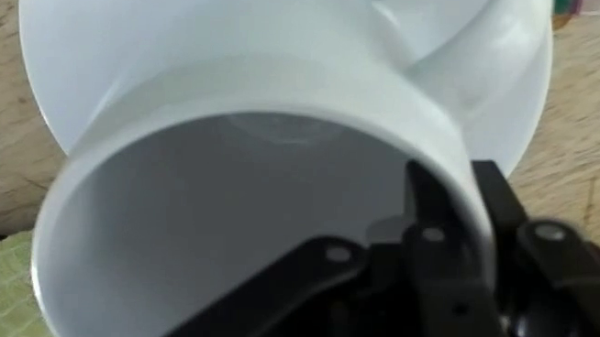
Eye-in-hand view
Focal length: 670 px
the point at [572, 128] depth estimate ... 9.3 in
camera range to the point at [413, 228] ... 5.2 in
the point at [168, 28] depth from viewpoint ... 8.7 in
range to the point at [474, 38] ... 5.8 in
the point at [79, 76] to the point at [474, 38] dist ... 5.5 in
the point at [79, 76] camera depth ... 9.0 in
true distance the point at [572, 128] to the point at [29, 126] ... 7.9 in
the point at [29, 126] depth value ... 10.2 in
